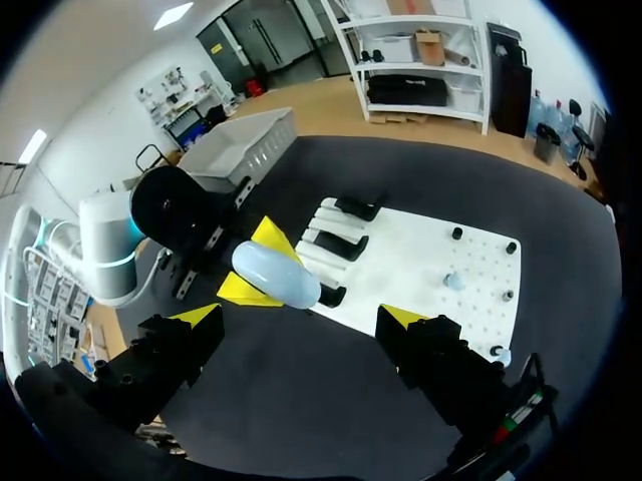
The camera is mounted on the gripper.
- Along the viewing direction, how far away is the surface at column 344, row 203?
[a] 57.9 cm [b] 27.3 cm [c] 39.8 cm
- [b]
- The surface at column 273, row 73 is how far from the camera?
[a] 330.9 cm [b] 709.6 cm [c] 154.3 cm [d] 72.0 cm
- [a]
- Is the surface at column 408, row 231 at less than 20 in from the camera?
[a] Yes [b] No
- [a]
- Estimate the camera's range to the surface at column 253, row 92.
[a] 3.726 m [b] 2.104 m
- [a]
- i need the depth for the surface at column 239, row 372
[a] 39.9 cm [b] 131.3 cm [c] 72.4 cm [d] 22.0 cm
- [d]
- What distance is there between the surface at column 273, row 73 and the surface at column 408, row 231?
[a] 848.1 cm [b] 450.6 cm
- [b]
